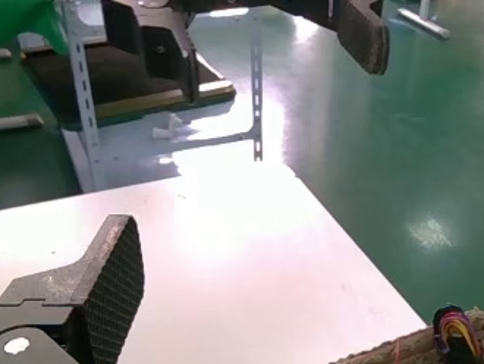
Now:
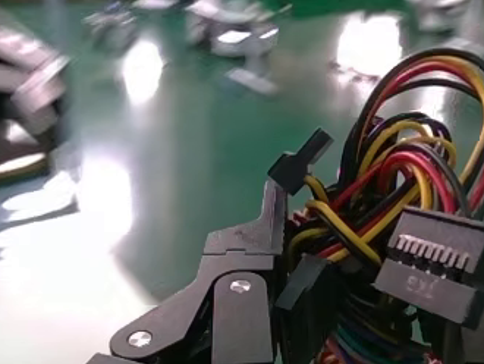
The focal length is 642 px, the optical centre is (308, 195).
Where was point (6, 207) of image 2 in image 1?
[193, 127]
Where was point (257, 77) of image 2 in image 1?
[428, 16]
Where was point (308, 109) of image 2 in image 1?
[480, 52]
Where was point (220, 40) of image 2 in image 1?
out of view
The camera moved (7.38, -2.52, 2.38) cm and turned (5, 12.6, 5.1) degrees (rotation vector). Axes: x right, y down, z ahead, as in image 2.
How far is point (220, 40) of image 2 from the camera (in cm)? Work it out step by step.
Same point in image 1: out of view, so can't triangulate
Depth ~ 405.0 cm
